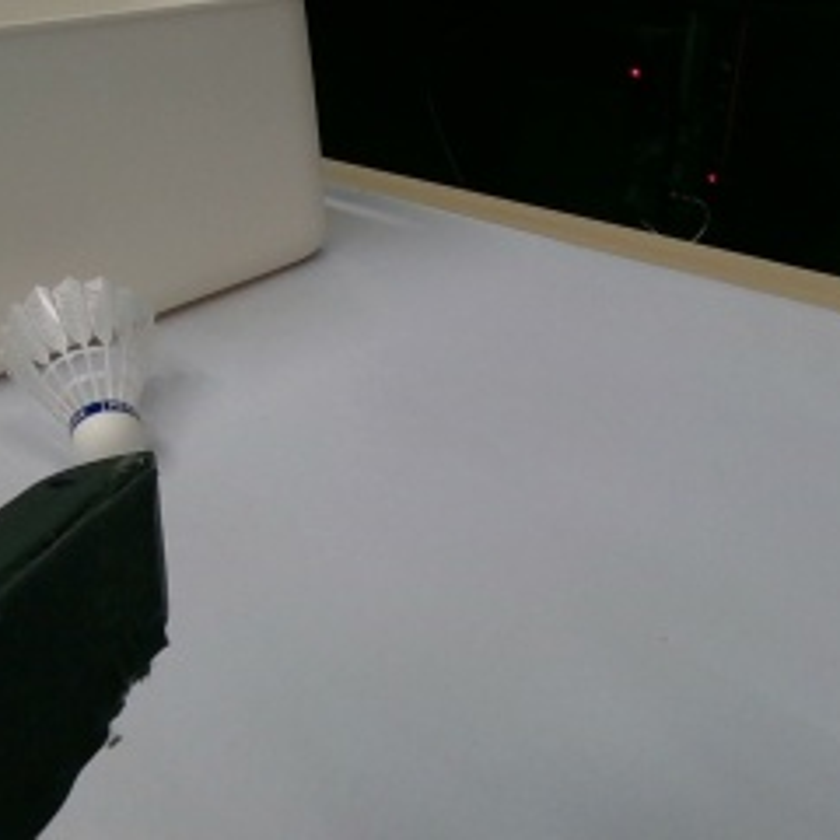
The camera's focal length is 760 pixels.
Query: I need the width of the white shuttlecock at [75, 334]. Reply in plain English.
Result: I'd put it at 55 mm.
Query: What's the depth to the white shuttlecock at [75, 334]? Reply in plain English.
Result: I'd say 307 mm.
